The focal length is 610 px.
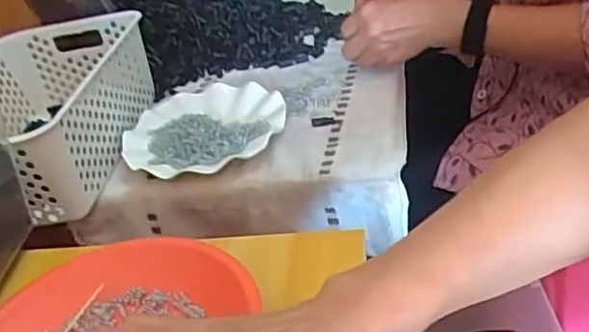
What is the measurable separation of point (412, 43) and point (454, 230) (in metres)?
0.393

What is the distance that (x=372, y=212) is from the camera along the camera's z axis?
605 millimetres

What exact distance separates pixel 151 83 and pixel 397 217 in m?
0.402

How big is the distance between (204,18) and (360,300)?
664mm

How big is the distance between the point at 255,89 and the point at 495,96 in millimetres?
300

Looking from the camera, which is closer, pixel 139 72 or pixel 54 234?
pixel 54 234

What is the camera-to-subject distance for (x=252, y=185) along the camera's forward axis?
0.616 m

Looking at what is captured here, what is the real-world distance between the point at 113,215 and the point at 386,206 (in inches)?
11.52

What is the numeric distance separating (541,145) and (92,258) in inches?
12.54

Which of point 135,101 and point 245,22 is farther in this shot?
point 245,22

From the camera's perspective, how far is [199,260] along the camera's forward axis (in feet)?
1.457

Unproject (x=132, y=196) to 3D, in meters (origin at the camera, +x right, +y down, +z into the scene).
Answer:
(-0.170, 0.031, 0.644)

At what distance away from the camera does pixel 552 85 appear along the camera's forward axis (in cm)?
69.7

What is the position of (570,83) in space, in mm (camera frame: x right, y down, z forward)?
(307, -91, 684)

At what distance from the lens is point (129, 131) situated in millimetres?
708

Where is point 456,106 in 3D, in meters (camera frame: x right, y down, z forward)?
(0.271, -0.098, 1.025)

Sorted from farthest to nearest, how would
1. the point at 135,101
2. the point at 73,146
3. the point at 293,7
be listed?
the point at 293,7 > the point at 135,101 > the point at 73,146

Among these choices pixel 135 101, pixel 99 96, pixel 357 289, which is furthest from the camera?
pixel 135 101

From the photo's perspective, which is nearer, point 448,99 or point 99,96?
point 99,96

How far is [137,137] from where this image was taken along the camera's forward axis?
70.4 cm

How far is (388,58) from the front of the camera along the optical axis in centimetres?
70.8

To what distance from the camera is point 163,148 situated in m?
0.677

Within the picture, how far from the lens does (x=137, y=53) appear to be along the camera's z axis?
79.1cm
